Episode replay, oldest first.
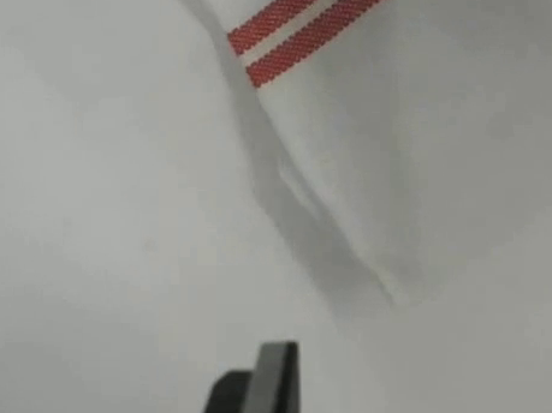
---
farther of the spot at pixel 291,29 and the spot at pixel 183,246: spot at pixel 183,246
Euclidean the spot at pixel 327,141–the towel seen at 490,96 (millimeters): 66
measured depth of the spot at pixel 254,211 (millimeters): 387
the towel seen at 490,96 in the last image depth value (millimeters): 340
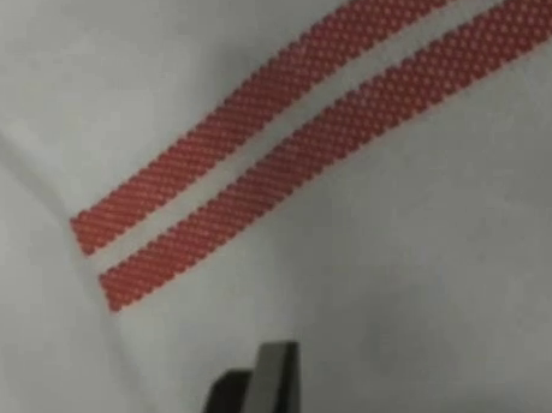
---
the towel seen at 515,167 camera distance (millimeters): 180
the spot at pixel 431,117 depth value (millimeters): 182
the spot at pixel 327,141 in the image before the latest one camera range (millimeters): 352
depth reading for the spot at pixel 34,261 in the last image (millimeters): 225
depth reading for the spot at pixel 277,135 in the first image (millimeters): 356
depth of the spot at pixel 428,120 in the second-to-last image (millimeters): 346
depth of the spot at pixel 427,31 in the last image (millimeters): 178
